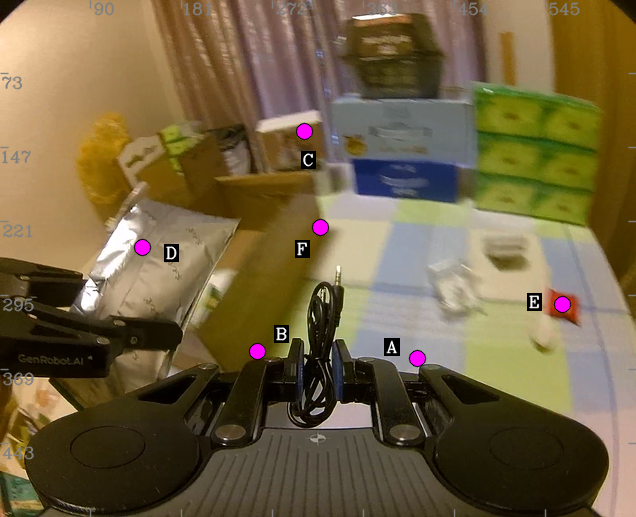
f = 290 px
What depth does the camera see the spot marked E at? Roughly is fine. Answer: 31 centimetres
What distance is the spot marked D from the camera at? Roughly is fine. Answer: 17 centimetres
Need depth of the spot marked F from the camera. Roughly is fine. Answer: 53 centimetres
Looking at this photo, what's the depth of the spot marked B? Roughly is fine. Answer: 37 centimetres
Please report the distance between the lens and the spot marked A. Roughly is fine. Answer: 34 centimetres
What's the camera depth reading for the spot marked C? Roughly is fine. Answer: 57 centimetres
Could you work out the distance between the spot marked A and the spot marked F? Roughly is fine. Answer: 29 centimetres
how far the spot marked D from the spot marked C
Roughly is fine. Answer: 49 centimetres
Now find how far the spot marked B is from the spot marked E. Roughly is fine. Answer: 43 centimetres
